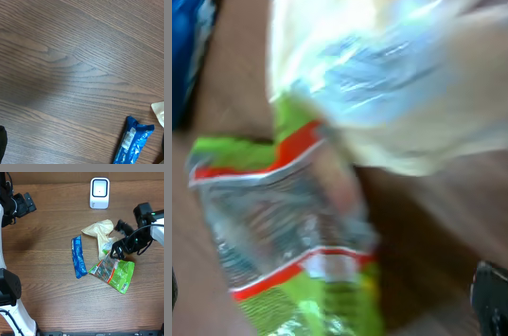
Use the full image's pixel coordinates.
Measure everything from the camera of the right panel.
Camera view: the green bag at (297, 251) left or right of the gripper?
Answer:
left
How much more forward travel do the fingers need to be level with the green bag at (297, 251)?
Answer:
about 4.4 cm
